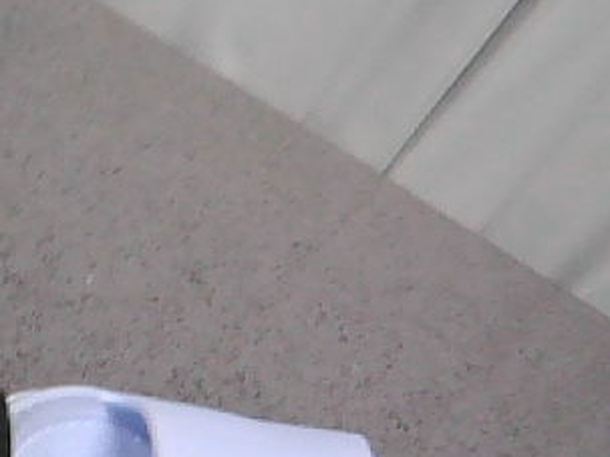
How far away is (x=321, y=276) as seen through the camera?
534 millimetres

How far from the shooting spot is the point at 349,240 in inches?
23.18

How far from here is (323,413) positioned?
17.51 inches

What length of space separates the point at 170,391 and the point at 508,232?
427mm

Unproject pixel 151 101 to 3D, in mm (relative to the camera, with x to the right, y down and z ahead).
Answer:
(-87, -72, 559)

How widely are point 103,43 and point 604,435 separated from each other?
38.5 centimetres

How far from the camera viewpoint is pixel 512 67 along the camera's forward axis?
2.183 ft

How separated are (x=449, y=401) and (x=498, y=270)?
20.2cm

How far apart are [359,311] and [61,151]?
0.584 ft

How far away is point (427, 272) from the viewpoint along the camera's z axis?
2.056 feet

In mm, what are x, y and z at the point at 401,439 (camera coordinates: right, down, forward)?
(45, 98, 470)

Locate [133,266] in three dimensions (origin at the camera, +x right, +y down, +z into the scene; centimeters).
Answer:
(-7.4, 1.6, 43.3)

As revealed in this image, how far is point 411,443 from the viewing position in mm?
472

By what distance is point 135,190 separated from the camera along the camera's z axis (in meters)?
0.48

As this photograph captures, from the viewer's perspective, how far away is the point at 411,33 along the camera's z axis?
654 mm

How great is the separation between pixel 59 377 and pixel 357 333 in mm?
196

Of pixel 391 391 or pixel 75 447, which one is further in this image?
pixel 391 391

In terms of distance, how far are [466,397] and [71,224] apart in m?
0.24

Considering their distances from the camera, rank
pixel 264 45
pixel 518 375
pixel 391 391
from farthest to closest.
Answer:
pixel 264 45
pixel 518 375
pixel 391 391

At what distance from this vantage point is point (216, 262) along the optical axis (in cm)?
47.8

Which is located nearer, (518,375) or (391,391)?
(391,391)

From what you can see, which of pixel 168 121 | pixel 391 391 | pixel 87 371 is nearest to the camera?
pixel 87 371
